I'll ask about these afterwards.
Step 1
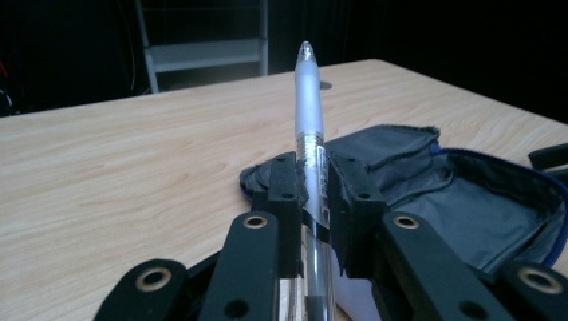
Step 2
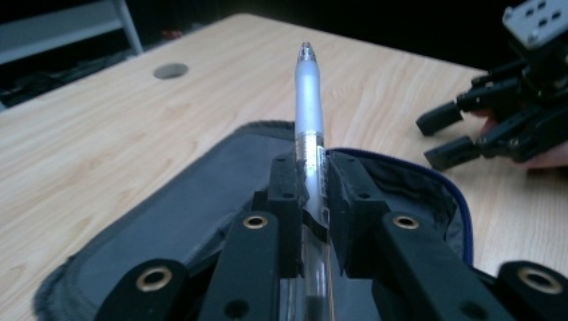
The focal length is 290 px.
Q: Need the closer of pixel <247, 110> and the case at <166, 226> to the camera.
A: The case at <166, 226>
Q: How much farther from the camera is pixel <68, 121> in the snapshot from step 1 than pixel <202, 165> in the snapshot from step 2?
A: 0.135 meters
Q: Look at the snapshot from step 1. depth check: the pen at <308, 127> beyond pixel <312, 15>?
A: No
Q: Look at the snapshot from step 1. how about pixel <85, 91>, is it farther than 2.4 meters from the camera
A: No
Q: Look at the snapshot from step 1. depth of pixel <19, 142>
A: 0.345 meters
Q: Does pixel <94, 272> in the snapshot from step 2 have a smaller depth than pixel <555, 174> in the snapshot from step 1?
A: Yes
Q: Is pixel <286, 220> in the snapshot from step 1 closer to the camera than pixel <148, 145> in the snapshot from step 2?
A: Yes
